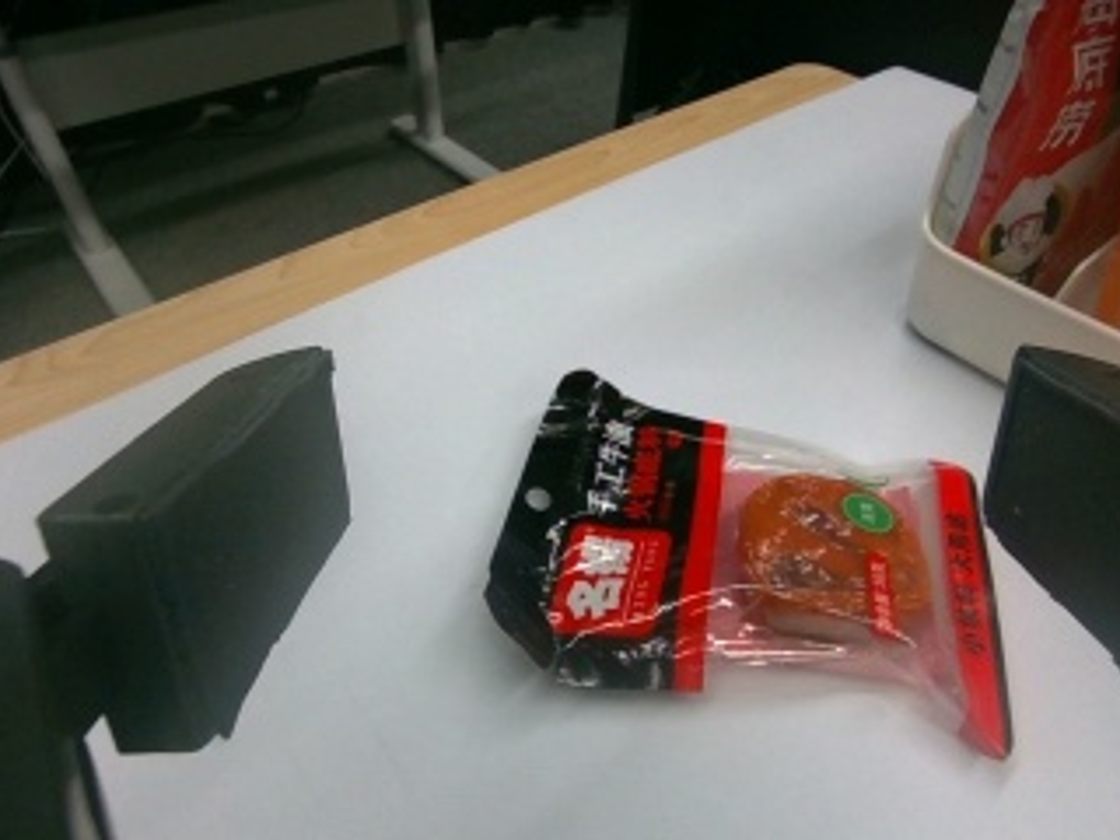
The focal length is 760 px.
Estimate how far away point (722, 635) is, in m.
0.216
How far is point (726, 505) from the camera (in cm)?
25.0
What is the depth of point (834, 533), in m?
0.236
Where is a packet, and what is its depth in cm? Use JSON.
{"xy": [705, 551], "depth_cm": 23.4}
